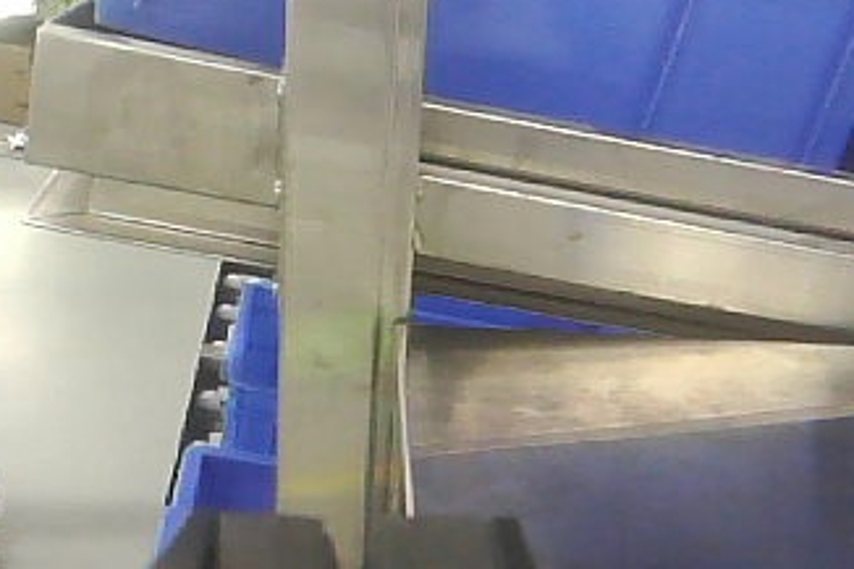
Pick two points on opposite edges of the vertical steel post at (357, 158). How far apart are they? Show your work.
Actual span ≈ 5.9 cm
Endpoints: (285, 156), (415, 160)
Apparent span = √((415 − 285)² + (160 − 156)²) = 130 px
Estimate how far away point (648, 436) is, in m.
0.513
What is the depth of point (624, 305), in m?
0.639
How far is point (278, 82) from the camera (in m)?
0.618
